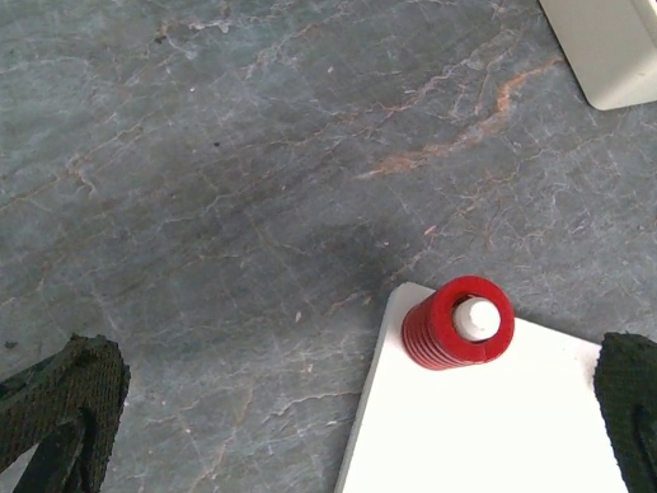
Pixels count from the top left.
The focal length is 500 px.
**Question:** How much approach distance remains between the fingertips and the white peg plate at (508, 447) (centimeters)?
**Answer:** I'd say 7 centimeters.

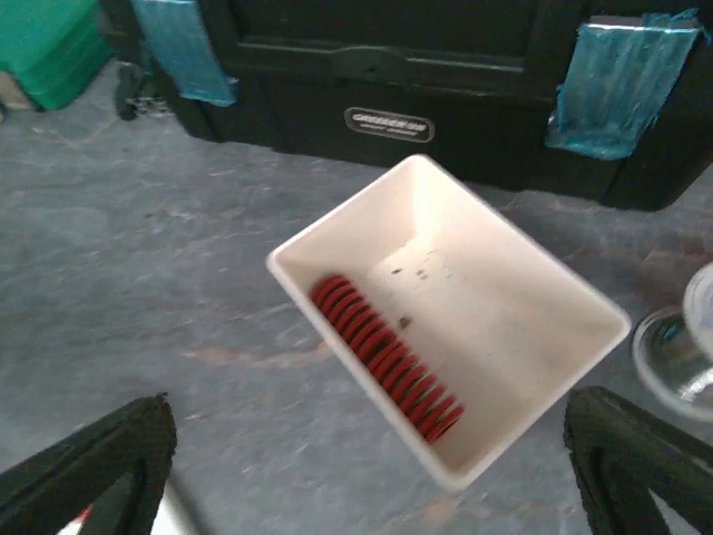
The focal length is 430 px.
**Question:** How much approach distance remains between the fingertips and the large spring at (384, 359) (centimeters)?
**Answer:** I'd say 11 centimeters.

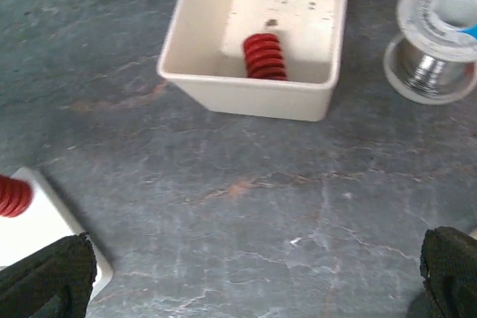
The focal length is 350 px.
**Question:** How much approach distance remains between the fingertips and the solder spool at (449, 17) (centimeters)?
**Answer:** I'd say 14 centimeters.

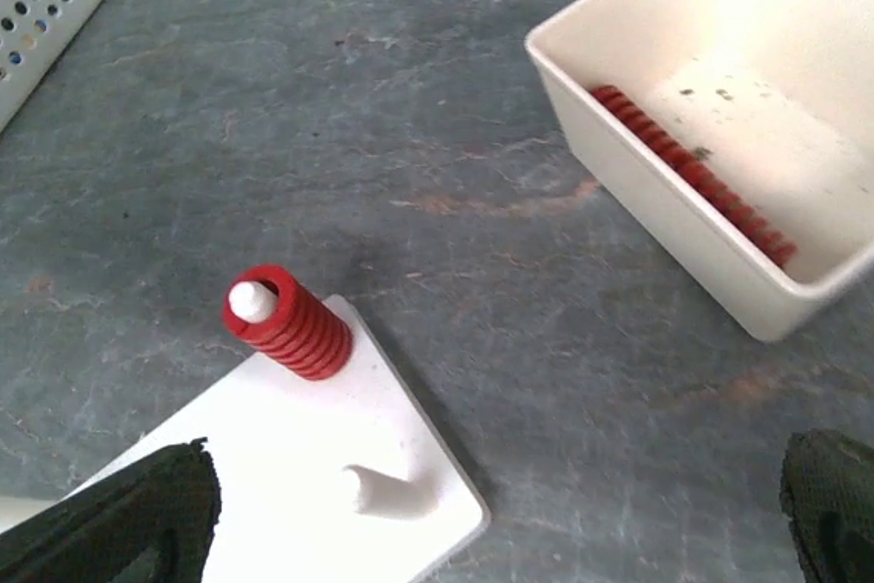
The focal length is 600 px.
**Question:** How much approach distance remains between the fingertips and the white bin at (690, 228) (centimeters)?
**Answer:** I'd say 12 centimeters.

